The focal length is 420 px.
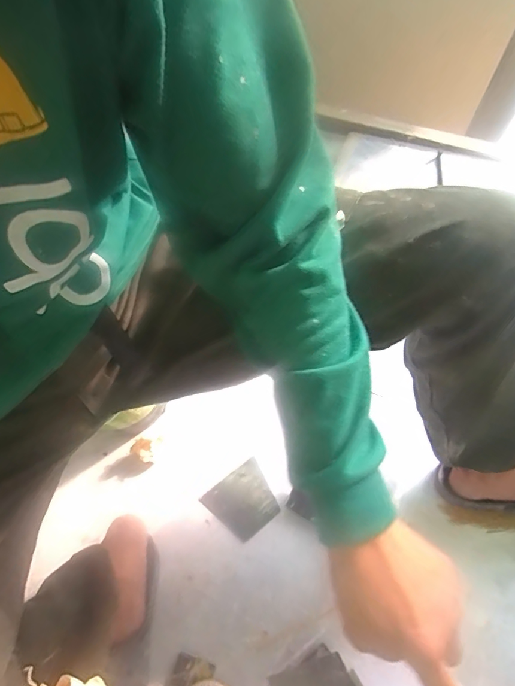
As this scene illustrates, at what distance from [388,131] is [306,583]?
93.3 cm

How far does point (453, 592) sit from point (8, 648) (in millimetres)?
355

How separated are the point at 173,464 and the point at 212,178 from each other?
558 millimetres

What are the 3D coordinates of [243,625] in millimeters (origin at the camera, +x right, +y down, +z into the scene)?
(-20, 403, 602)

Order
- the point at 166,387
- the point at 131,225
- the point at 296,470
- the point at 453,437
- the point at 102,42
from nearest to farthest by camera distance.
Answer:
the point at 102,42 → the point at 296,470 → the point at 131,225 → the point at 166,387 → the point at 453,437

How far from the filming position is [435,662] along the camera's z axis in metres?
0.264

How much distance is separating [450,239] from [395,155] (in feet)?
2.366

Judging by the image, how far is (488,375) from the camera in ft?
1.488

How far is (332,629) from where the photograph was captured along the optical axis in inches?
23.29

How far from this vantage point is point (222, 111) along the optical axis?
21.5 centimetres

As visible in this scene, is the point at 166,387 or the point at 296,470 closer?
the point at 296,470

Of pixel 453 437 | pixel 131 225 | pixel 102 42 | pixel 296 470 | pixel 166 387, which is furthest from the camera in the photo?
pixel 453 437

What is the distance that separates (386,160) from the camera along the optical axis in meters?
0.971

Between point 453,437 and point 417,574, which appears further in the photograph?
point 453,437

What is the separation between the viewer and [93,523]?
654 millimetres

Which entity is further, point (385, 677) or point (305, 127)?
point (385, 677)

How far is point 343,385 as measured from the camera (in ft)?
0.983

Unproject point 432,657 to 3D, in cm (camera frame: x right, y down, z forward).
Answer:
(10.9, 19.7, 26.3)

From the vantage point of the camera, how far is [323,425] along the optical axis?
1.003 feet

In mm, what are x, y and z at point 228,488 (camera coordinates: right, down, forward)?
(-47, 238, 688)

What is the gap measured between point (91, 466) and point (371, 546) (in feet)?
1.821

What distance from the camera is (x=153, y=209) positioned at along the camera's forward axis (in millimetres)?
415

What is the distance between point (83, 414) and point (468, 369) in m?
0.411
